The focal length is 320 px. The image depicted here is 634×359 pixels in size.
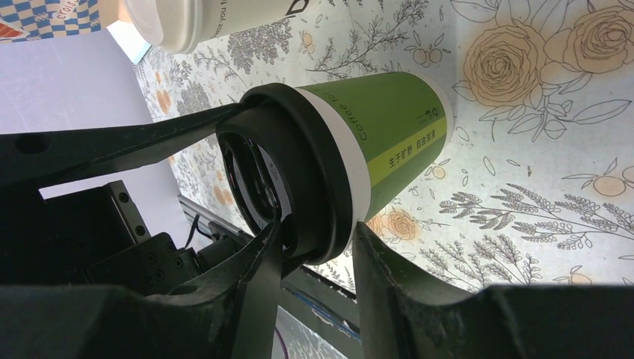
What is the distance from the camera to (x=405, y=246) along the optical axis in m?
0.28

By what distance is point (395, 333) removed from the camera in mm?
63

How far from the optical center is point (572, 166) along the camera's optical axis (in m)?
0.16

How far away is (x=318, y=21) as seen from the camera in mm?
249

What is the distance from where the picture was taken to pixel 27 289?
3.4cm

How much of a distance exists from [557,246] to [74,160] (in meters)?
0.24

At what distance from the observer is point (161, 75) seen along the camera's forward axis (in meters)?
0.56

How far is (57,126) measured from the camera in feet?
2.11

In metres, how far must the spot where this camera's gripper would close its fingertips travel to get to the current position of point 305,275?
0.31

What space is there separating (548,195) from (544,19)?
0.294 ft

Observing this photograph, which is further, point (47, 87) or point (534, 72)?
point (47, 87)

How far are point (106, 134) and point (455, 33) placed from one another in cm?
18.0

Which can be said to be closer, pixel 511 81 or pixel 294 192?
pixel 294 192

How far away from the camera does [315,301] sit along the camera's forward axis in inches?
17.64

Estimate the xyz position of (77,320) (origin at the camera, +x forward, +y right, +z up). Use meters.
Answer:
(0.031, -0.024, -0.013)

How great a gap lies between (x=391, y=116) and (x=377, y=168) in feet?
0.10

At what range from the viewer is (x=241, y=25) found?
0.20m

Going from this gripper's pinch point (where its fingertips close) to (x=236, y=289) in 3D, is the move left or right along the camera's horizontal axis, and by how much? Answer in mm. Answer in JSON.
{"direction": "left", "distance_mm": 18}

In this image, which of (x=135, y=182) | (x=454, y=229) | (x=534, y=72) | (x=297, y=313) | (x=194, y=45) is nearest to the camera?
(x=534, y=72)

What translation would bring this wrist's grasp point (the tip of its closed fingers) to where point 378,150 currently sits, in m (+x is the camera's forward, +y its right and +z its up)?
(-0.006, 0.027, 0.033)

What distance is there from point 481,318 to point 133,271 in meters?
0.17

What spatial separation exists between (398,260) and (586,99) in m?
0.13

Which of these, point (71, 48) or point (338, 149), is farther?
point (71, 48)

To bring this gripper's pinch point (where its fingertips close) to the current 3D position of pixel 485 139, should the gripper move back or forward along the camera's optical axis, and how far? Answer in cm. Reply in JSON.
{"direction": "forward", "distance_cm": 4.0}

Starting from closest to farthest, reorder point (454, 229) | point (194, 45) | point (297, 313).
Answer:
1. point (194, 45)
2. point (454, 229)
3. point (297, 313)

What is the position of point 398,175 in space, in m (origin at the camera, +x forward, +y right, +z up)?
(0.159, 0.039, 0.004)

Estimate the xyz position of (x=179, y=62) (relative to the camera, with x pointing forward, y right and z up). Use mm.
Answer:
(484, -212, 182)
